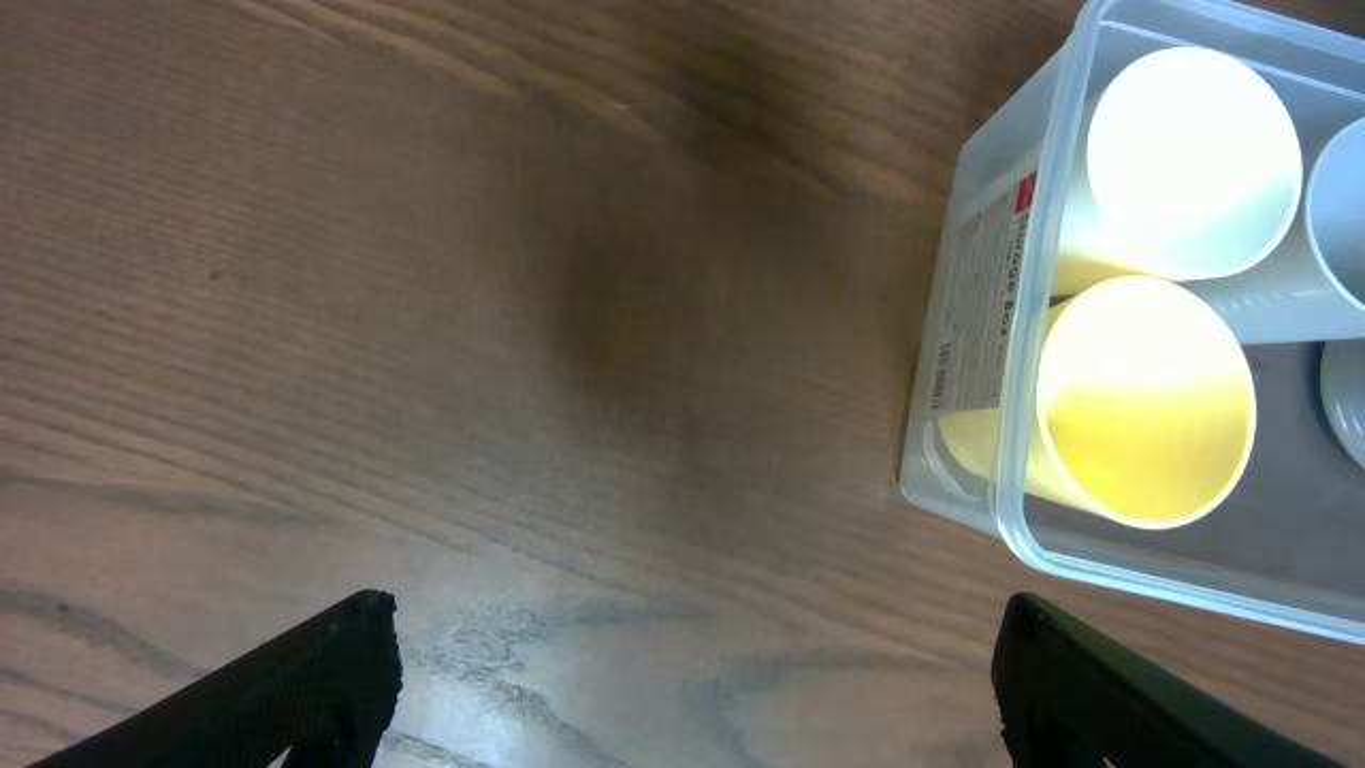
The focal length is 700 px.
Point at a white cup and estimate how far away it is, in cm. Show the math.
Position in the image: (1186, 178)
Opposite edges: (1157, 52), (1184, 280)
Span in the image = √((1184 - 1157)² + (280 - 52)²) = 230 px
Real span ≈ 7.4 cm
Distance = focal length × real span / span in the image = 700 × 7.4 / 230 = 22.5 cm
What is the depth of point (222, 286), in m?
0.262
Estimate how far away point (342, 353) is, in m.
0.266
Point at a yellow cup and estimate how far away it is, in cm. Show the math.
Position in the image: (1144, 419)
Opposite edges: (1132, 525), (1160, 281)
Span in the image = √((1160 - 1132)² + (525 - 281)²) = 246 px
Real span ≈ 7.6 cm
Distance = focal length × real span / span in the image = 700 × 7.6 / 246 = 21.6 cm
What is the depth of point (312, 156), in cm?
27.0
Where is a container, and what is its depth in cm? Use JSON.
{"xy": [1263, 564], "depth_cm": 30.9}
